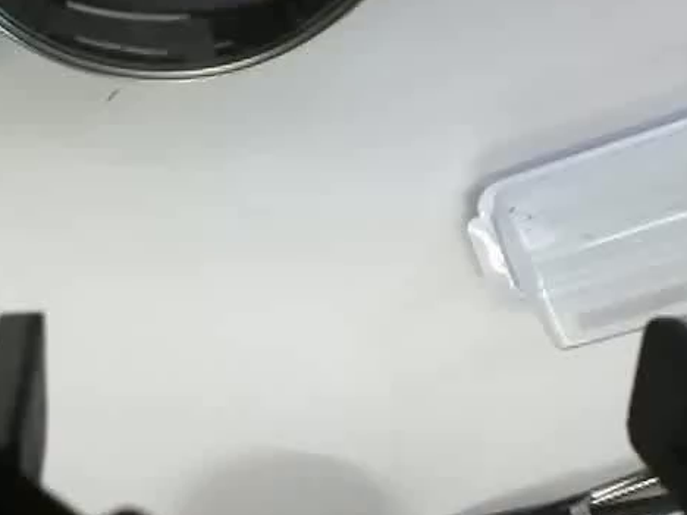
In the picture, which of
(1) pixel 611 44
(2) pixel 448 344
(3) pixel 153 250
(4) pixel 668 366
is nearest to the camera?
(4) pixel 668 366

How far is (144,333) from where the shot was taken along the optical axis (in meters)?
0.78

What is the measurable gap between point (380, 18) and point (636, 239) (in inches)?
8.92

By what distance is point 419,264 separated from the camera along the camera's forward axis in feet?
2.48

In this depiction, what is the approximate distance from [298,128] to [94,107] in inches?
5.15

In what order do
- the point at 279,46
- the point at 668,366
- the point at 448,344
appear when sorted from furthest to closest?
the point at 448,344, the point at 279,46, the point at 668,366

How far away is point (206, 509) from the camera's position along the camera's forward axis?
35.20 inches

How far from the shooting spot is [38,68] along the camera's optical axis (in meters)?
0.65

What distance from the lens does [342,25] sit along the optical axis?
0.65m

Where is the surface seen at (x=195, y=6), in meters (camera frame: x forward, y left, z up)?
(0.529, 0.073, 0.125)

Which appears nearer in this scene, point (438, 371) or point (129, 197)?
point (129, 197)

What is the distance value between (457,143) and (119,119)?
0.21 metres

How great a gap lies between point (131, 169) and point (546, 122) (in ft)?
0.86

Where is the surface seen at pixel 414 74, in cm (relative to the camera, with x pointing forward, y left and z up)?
(67.4, -4.1, 11.2)

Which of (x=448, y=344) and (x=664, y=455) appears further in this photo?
(x=448, y=344)

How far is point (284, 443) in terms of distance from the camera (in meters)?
0.85

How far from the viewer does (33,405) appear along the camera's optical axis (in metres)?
0.13

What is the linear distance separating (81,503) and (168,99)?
0.39m

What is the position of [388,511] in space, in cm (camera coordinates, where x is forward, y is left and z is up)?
(90.5, -3.3, -20.7)

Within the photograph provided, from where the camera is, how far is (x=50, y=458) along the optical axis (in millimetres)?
850

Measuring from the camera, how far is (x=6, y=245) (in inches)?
28.69

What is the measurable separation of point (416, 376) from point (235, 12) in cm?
37.0
